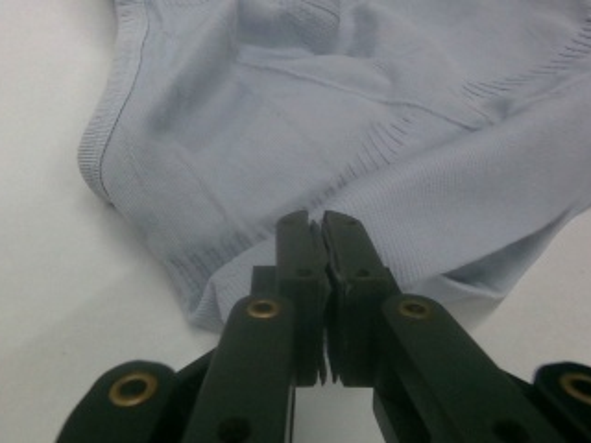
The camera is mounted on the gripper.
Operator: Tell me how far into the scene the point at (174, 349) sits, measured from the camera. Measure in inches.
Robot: approximately 5.2 in
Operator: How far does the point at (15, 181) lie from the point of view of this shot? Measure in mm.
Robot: approximately 155 mm
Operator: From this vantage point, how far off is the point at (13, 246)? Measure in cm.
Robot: approximately 14.0 cm
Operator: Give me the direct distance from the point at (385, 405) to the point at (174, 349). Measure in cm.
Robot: approximately 8.2 cm
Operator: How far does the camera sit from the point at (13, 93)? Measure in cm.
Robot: approximately 18.0 cm
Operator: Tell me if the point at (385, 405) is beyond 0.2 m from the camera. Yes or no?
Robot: no
